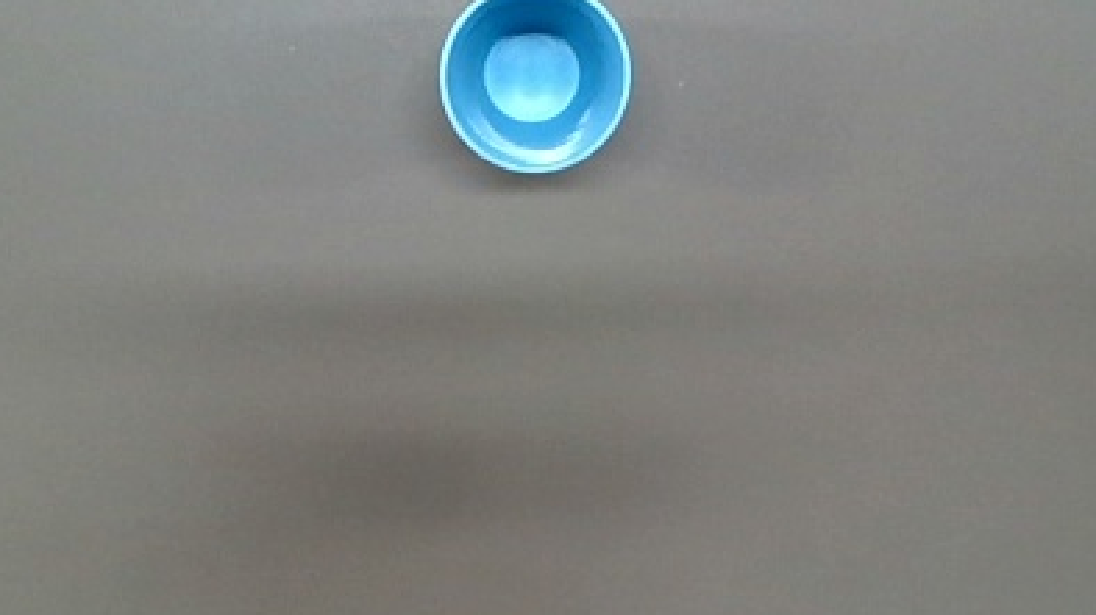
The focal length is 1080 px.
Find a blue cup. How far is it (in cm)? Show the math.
Position in the image: (538, 73)
Edges: (440, 76), (630, 76)
Apparent size = 630 − 440 = 190 px
Actual size ≈ 8.9 cm
Depth = focal length × actual size ÷ apparent size = 1080 × 8.9 ÷ 190 = 50.6 cm
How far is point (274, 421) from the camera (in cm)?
56.8
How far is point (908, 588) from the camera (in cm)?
60.2
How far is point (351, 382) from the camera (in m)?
0.565
